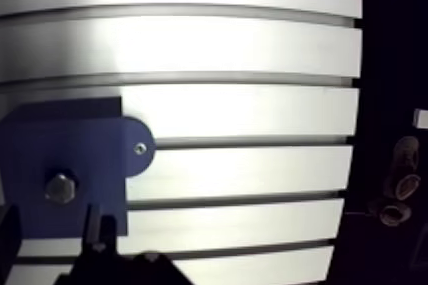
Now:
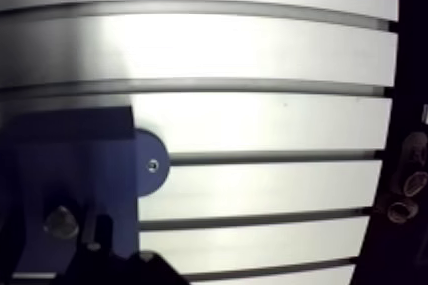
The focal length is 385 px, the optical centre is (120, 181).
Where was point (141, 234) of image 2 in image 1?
[129, 214]
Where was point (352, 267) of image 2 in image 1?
[331, 249]
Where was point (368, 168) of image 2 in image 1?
[340, 152]
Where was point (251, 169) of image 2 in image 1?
[229, 153]
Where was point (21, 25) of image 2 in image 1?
[25, 26]
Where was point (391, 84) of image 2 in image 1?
[357, 75]
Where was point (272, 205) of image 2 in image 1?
[250, 187]
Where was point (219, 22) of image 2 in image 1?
[197, 22]
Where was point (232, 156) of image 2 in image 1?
[212, 142]
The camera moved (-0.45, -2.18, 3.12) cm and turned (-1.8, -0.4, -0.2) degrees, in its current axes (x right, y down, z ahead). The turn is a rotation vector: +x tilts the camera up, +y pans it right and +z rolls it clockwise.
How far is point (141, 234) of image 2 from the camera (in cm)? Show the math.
In image 1: (129, 214)
Lens distortion: small
Corrected for the turn = (129, 214) rotated by (1.8, 0.4, 0.2) degrees = (132, 202)
Parallax in y = 202 - 234 = -32 px
Pixels from centre = 202 - 181 = 21 px
Depth = (focal length · move down - pixels from centre · move ahead) / parallax = (385 · (-2.18) - 21 · 3.12) / (-32) = (-839.3 - 65.52) / (-32) = -904.82 / (-32) = 28.3 cm
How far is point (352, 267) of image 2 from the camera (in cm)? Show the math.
In image 1: (331, 249)
Lens distortion: too large to triangulate
Depth by eye ≈ 29.4 cm
